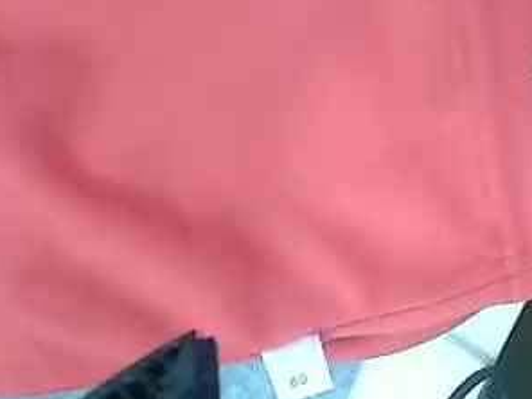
Question: How wide is the small white tag, so I know how far to open the claw, in inches?
Answer: 0.7 inches.

Question: Please tell me the depth of the small white tag as seen from the camera.
A) 6.3 inches B) 9.3 inches C) 4.3 inches
Answer: B)

Question: How far is the red shirt at x=189, y=58 to the small white tag at x=295, y=367?
A) 0.6 inches B) 2.0 inches C) 3.6 inches D) 1.1 inches
Answer: C)

